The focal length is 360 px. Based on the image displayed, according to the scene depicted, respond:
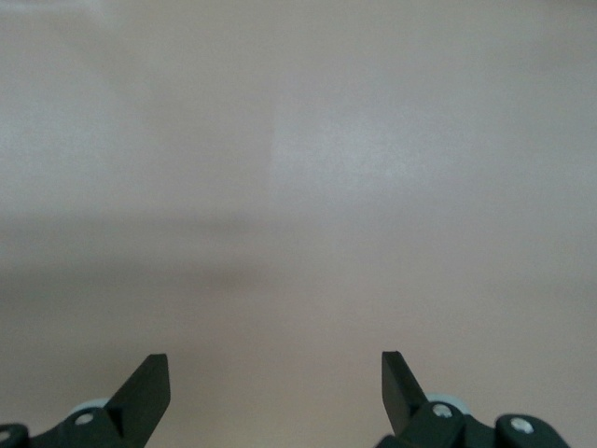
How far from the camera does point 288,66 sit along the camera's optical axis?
23.23 inches

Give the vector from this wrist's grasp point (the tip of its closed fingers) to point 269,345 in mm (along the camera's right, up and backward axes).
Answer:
(-46, -156, -483)

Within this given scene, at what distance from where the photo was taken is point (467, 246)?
63.2cm

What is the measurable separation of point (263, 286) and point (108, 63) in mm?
447

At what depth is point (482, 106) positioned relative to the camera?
60.4 centimetres

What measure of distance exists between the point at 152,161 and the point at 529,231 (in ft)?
2.171

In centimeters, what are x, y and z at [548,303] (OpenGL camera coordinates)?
(45.0, -14.2, -64.8)

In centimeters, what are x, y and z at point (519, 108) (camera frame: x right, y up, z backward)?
(36.9, 19.7, -60.5)

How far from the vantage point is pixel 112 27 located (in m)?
0.576

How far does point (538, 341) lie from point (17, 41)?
1.027 m

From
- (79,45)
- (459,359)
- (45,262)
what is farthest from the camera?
(459,359)

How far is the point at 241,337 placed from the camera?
64.3 cm

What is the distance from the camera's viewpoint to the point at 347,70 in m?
0.593

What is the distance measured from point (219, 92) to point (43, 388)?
2.004ft

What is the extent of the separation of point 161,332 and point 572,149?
78.2 cm

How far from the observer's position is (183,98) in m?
0.592

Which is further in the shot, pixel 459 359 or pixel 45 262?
pixel 459 359

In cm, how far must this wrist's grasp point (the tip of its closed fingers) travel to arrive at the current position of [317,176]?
47.2

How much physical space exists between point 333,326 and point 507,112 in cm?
47.4

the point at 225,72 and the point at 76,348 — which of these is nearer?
the point at 225,72

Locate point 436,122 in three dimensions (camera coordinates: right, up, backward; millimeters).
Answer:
(228, 173, -606)

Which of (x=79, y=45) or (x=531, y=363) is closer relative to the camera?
(x=79, y=45)

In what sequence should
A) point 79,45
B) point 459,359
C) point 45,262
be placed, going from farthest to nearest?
point 459,359
point 45,262
point 79,45

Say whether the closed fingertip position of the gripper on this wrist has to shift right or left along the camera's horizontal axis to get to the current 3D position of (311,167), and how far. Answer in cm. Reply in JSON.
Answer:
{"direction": "right", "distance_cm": 2.8}

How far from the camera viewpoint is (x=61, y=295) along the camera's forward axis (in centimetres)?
62.4

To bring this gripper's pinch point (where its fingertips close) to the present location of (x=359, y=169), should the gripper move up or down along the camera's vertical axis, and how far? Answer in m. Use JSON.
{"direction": "up", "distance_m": 0.155}

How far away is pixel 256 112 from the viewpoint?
23.52 inches
